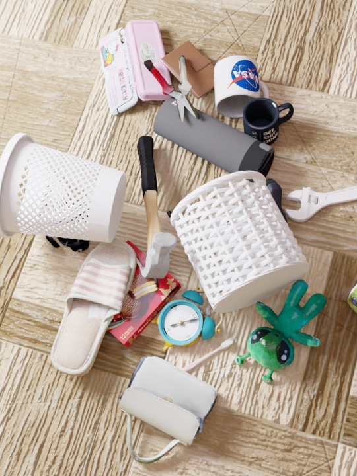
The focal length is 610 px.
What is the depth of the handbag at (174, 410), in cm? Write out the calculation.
Edge pixels: (183, 369), (135, 460)
Real span parallel to the image plane ≈ 17.7 cm
Apparent span = √((183 − 135)² + (460 − 369)²) = 103 px
Depth = focal length × real span / apparent span = 610 × 17.7 / 103 = 104.8 cm
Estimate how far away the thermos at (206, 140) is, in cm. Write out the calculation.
Edge pixels: (157, 111), (270, 169)
Real span parallel to the image plane ≈ 25.3 cm
Apparent span = √((270 − 157)² + (169 − 111)²) = 127 px
Depth = focal length × real span / apparent span = 610 × 25.3 / 127 = 121.5 cm
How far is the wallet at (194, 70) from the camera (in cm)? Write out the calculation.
Edge pixels: (174, 49), (212, 89)
Real span parallel to the image plane ≈ 11.8 cm
Apparent span = √((212 − 174)² + (89 − 49)²) = 55 px
Depth = focal length × real span / apparent span = 610 × 11.8 / 55 = 130.9 cm
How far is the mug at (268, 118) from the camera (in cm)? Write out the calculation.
Edge pixels: (288, 102), (266, 144)
Real span parallel to the image plane ≈ 9.3 cm
Apparent span = √((288 − 266)² + (144 − 102)²) = 47 px
Depth = focal length × real span / apparent span = 610 × 9.3 / 47 = 120.7 cm
